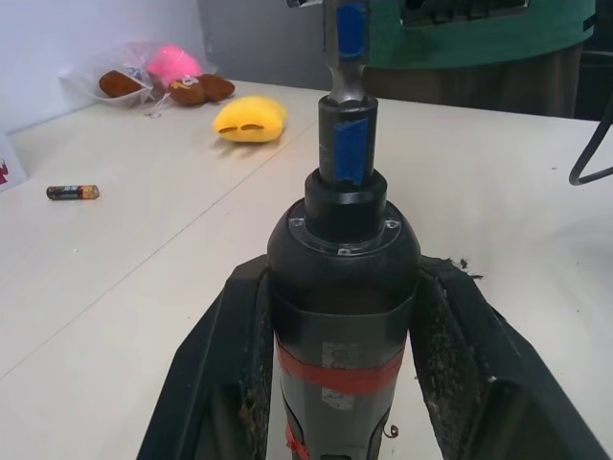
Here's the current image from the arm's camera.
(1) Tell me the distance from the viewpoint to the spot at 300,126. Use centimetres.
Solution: Maybe 54.8 cm.
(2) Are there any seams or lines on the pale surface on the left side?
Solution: Yes, a thin straight line runs diagonally across the pale surface.
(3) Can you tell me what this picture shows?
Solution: A dark cylindrical device with a tool-like shaft is held between black gripper fingers above a pale surface, with a battery, a yellow toy-like object and a clear plastic bag of items in the background.
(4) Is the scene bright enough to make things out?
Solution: Yes, the scene is well lit and the main objects are easy to see.
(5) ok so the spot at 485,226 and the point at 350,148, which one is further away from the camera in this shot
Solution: It's the spot at 485,226.
